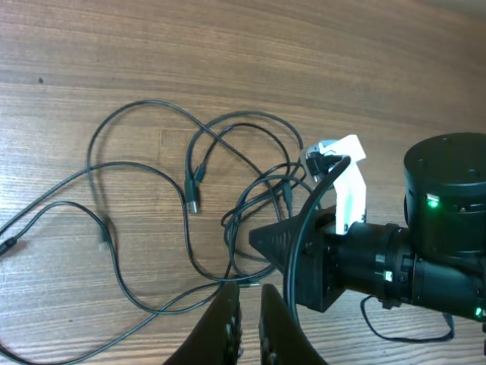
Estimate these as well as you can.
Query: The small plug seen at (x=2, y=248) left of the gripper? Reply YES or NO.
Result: YES
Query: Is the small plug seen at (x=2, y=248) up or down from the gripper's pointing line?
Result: down
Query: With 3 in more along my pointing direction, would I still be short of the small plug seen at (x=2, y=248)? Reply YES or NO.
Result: YES
